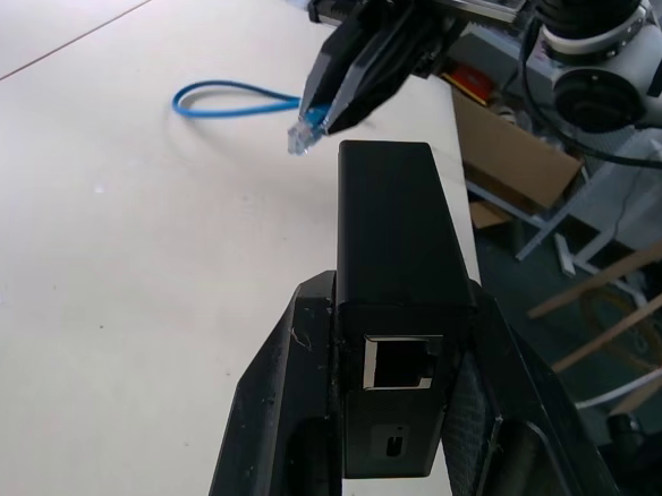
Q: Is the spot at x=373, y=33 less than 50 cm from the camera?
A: Yes
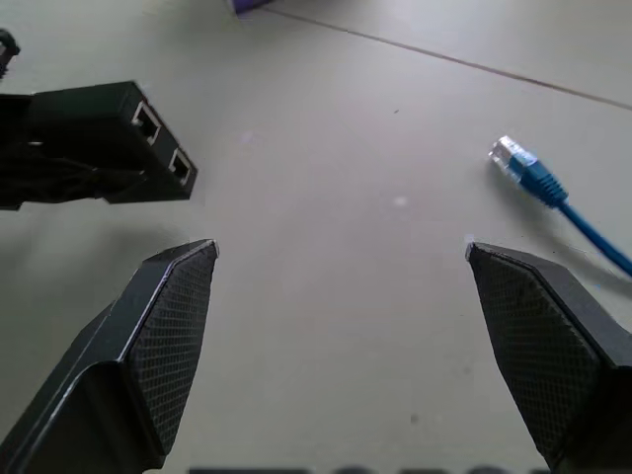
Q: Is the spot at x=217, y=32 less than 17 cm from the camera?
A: No
